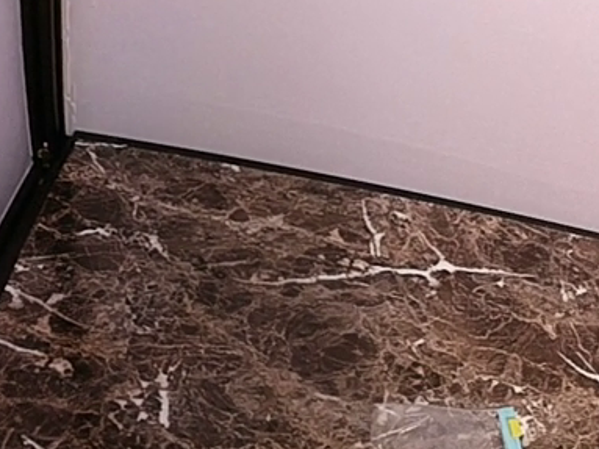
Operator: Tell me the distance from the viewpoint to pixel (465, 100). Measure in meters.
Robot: 0.490
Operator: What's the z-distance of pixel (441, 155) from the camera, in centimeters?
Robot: 53.2
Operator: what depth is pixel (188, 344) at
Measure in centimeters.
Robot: 35.7
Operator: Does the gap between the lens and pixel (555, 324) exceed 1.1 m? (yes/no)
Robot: No.
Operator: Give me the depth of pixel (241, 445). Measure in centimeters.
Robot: 31.5
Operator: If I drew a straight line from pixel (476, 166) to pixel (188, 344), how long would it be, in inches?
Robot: 13.7
